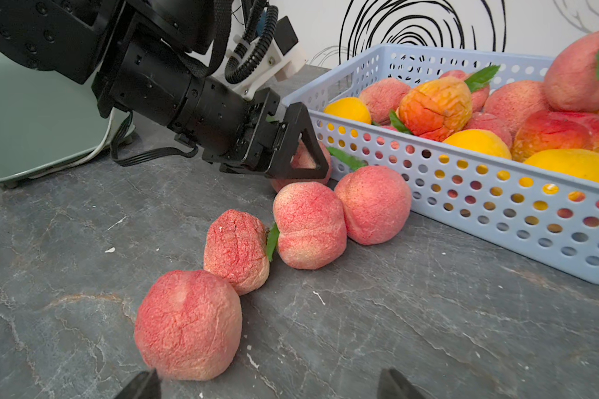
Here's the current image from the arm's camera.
**Question:** Sorting the green leaf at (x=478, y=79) and the peach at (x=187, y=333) by pixel x in ascending order, which comes first, the green leaf or the peach?
**Answer:** the peach

**Question:** When laying out callouts, which side of the green leaf, left or right, is farther from the gripper?
**Answer:** right

**Question:** Would the green leaf take up more of the picture if it were relocated to the peach's position?
**Answer:** yes

**Question:** Cropping away the lower part of the picture bit by bit, which of the green leaf or the peach is the last to remain?
**Answer:** the green leaf

**Question:** Making a collage where they overlap and the real depth order is kept, which of the peach or the green leaf goes in front?
**Answer:** the peach

**Question:** If you stood behind the camera looking the way it points, which hand would be on the side of the peach: right or left?
**Answer:** left

